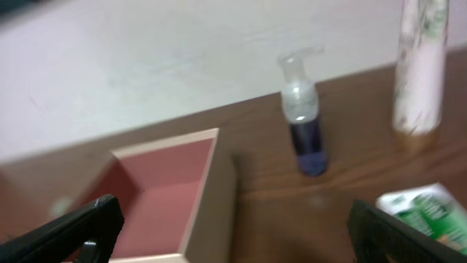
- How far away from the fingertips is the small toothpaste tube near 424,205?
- 22.2 cm
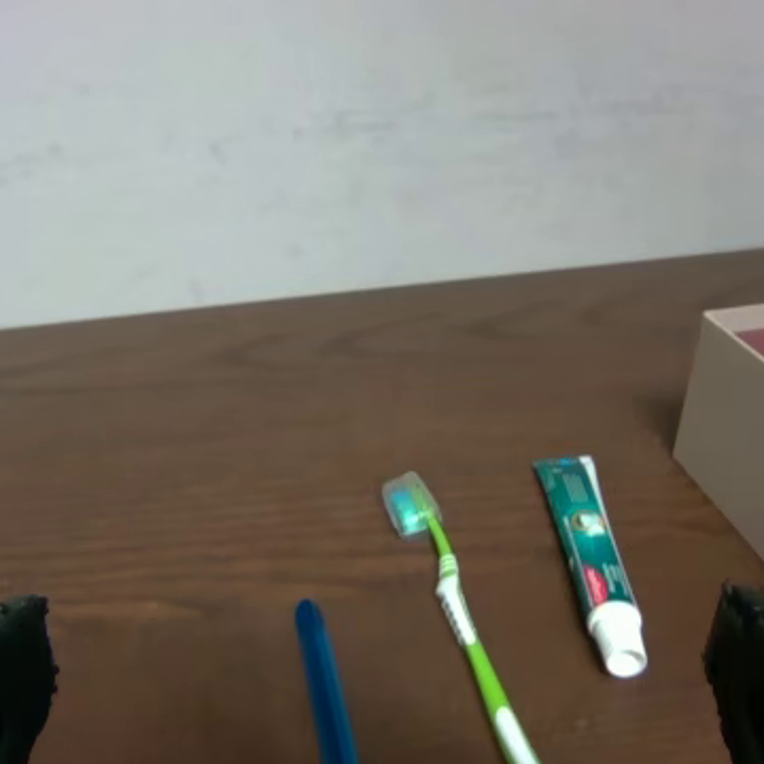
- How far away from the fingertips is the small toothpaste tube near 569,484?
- 28.3 cm
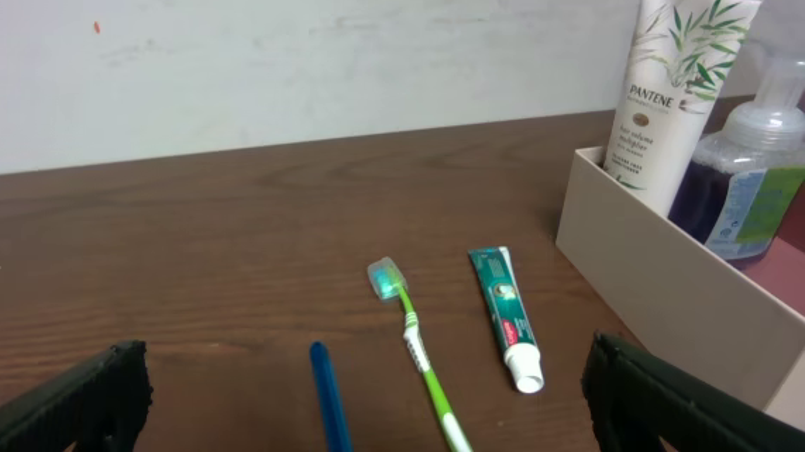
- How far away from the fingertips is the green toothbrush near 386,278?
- 27.0 cm
